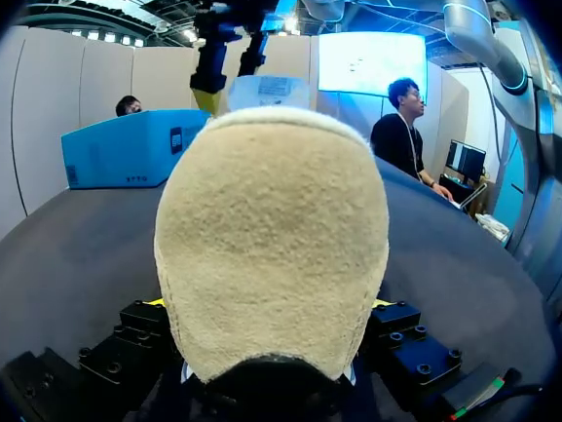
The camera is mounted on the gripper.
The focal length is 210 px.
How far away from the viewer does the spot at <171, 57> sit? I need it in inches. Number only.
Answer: 70.1
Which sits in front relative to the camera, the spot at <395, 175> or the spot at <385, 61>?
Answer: spot at <395, 175>
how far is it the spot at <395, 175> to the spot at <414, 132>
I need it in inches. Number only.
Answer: 36.6
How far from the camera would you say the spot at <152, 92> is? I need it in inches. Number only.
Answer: 72.0
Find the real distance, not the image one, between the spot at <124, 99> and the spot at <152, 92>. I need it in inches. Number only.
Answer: 41.9
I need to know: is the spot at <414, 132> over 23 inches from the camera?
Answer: yes
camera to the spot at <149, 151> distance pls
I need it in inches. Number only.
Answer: 11.6
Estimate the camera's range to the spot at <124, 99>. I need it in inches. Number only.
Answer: 41.0
